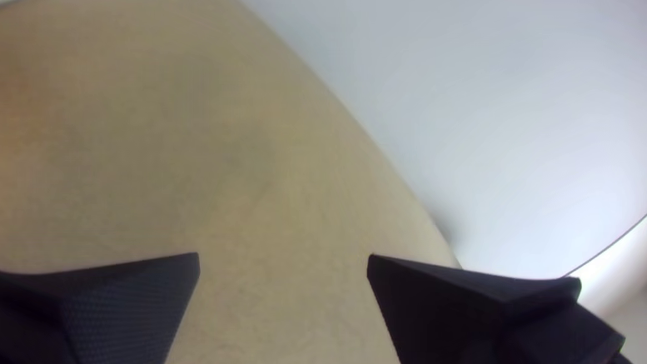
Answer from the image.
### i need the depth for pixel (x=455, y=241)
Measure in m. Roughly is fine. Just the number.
0.90

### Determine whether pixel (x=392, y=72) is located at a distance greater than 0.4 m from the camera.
yes

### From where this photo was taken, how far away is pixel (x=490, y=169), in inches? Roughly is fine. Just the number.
28

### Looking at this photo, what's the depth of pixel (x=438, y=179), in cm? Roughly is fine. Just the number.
77

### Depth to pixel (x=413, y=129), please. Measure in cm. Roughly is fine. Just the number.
70

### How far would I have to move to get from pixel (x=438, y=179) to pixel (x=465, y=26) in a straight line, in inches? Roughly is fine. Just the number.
17

